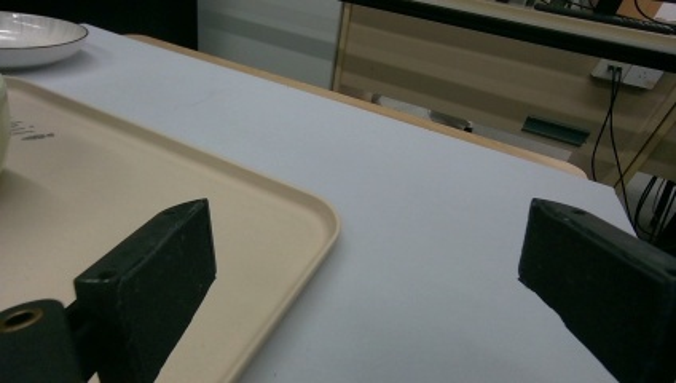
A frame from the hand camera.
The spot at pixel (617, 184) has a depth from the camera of one hundred twenty centimetres.
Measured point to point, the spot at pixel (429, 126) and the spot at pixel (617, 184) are one hundred twelve centimetres apart.
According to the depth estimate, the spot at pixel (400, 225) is twenty-five centimetres from the camera.
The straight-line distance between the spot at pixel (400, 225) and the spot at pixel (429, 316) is eight centimetres.
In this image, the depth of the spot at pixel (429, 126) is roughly forty-eight centimetres.
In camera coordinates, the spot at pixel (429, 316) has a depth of eighteen centimetres.
